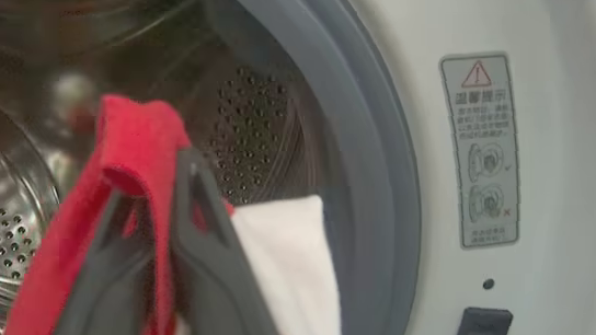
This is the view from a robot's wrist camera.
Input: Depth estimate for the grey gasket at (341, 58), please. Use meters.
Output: Approximately 0.21 meters
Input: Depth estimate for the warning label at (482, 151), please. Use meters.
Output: Approximately 0.24 meters
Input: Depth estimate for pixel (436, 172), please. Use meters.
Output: Approximately 0.24 meters
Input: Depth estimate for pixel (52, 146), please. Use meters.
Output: Approximately 0.51 meters
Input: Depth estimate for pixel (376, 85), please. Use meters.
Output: Approximately 0.22 meters
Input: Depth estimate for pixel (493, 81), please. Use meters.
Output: Approximately 0.23 meters
